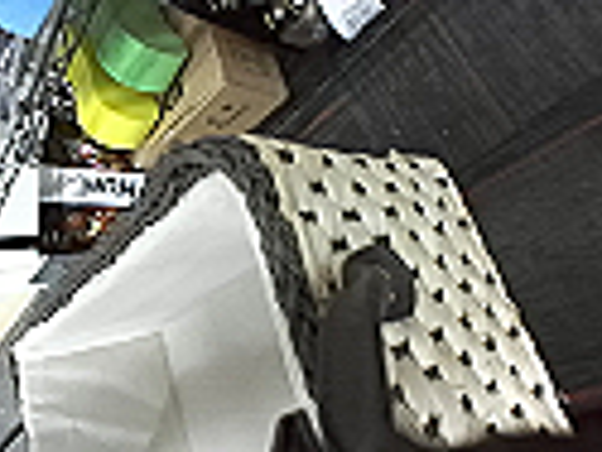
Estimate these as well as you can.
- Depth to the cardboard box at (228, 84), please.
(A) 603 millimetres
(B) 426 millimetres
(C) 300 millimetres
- (A)
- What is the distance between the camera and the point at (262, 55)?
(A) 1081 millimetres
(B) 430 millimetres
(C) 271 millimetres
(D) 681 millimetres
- (D)
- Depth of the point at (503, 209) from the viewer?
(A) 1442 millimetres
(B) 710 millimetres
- (B)
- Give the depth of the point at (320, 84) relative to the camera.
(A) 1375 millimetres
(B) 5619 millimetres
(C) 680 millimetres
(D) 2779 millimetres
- (C)
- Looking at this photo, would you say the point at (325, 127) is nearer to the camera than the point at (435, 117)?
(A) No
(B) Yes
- (A)
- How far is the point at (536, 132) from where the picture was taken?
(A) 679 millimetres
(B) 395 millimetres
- (A)
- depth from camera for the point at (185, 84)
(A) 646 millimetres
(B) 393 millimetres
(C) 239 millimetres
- (A)
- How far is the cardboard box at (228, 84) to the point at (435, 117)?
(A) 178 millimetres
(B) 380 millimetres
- (B)
